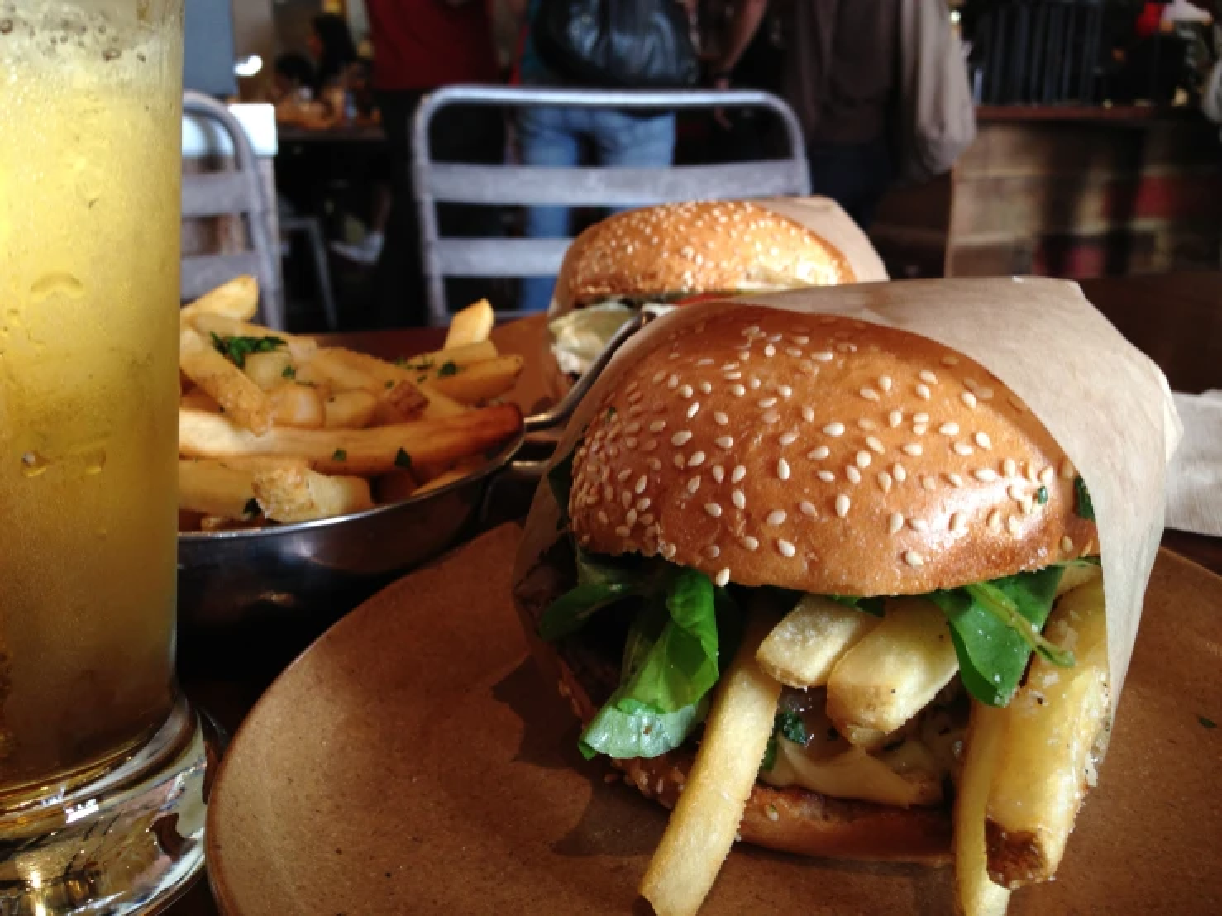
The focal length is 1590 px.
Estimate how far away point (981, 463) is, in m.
0.34
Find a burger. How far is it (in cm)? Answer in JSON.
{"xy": [822, 582], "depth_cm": 32.8}
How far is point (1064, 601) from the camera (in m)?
0.36
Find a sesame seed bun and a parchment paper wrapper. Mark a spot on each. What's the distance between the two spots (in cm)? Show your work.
Sesame seed bun: at (822, 460), depth ~ 33.6 cm
Parchment paper wrapper: at (1035, 367), depth ~ 35.1 cm
Offset across the image ~ 5.3 cm
Depth offset = 35.1 - 33.6 = 1.5 cm
Distance = sqrt(offset across the image**2 + depth offset**2) = sqrt(5.3**2 + 1.5**2) = 5.5 cm
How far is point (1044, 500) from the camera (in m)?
0.34
